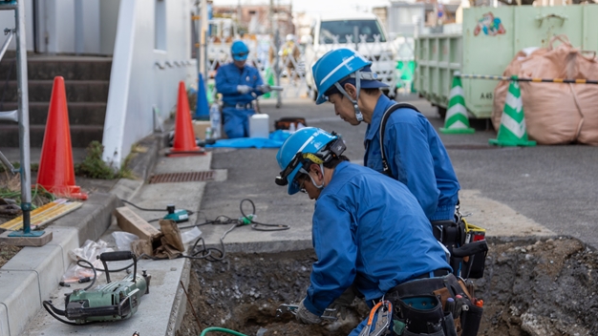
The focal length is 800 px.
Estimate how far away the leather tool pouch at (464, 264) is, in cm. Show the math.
Endpoints: (449, 250), (488, 250)
Physical size ~ 21.3 cm
Size in pixels = 488 - 449 = 39 px
Distance = focal length * physical size / size in pixels = 800 * 21.3 / 39 = 436.9 cm
